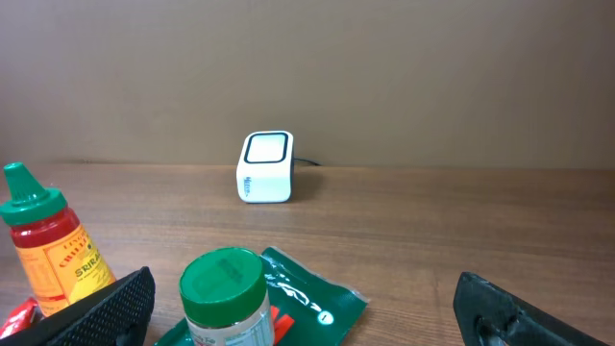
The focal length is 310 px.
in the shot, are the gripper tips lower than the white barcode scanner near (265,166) Yes
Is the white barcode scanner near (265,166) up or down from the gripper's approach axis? Down
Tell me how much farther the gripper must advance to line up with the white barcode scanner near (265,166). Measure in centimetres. 39.4 centimetres
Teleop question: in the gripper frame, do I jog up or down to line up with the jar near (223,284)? Down
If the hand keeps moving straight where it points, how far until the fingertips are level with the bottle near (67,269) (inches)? 5.0 inches
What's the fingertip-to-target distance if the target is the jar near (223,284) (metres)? 0.157 metres
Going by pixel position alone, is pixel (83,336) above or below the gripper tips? Below
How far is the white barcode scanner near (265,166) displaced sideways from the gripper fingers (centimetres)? Left by 6.6 centimetres
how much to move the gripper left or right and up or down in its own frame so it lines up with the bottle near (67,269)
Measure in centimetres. Left by 19.7 centimetres and down by 10.9 centimetres
